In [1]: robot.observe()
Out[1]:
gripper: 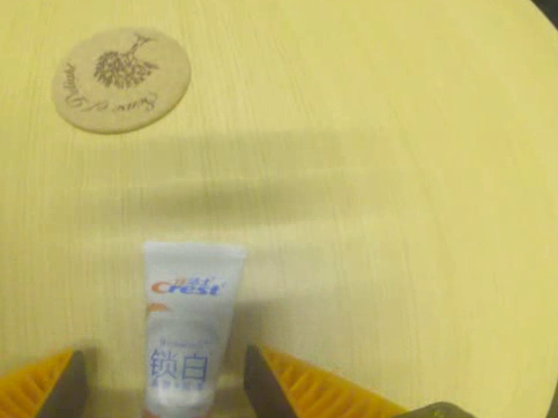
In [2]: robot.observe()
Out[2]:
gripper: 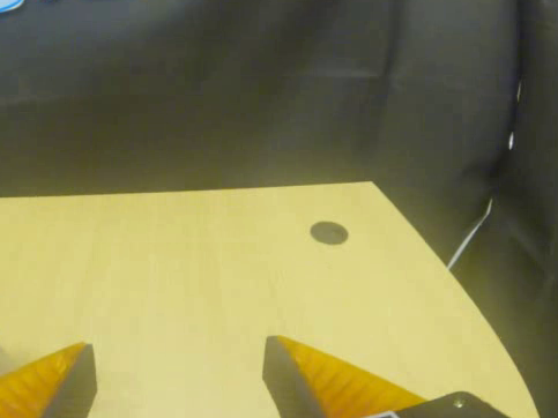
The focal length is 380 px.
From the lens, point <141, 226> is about forty-six centimetres away.
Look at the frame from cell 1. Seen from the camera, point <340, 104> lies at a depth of twenty centimetres.
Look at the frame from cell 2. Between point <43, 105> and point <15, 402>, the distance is fifty-two centimetres.
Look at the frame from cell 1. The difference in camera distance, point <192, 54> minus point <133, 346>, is five centimetres.
